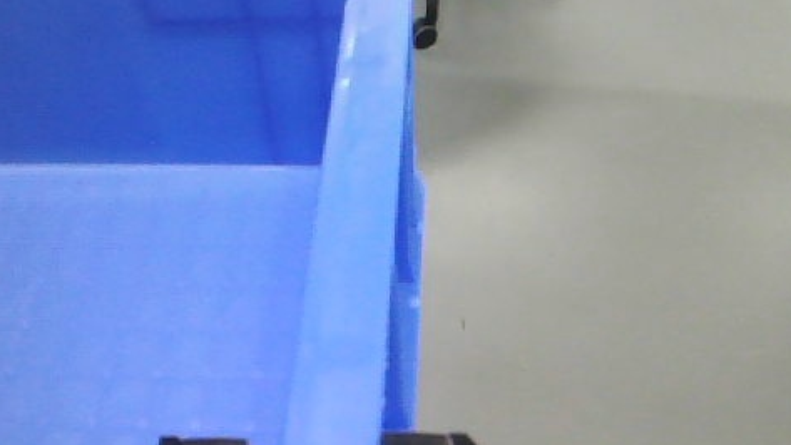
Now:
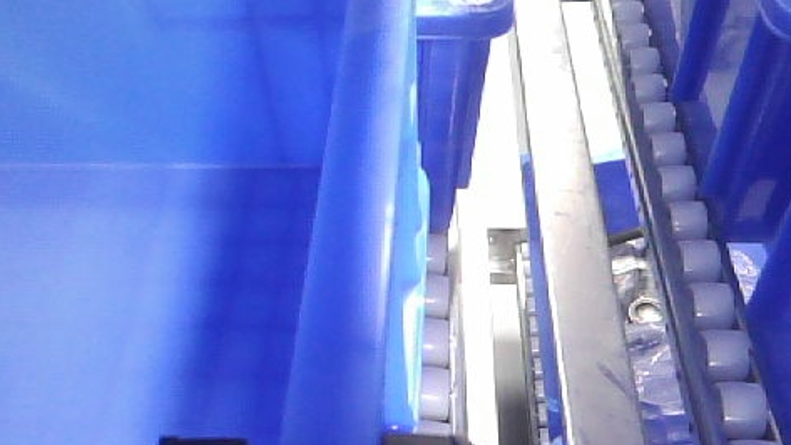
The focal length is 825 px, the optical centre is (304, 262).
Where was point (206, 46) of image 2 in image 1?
[196, 49]
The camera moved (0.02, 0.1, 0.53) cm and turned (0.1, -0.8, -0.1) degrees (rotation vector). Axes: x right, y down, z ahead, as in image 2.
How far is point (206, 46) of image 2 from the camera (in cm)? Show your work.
Match in image 1: (196, 49)
Lens distortion: small
With the camera's turn undone = (196, 49) rotated by (-0.1, 0.8, 0.1) degrees = (208, 51)
Parallax in y = 51 - 46 = 5 px, too small to triangulate
Depth by eye ≈ 32.1 cm
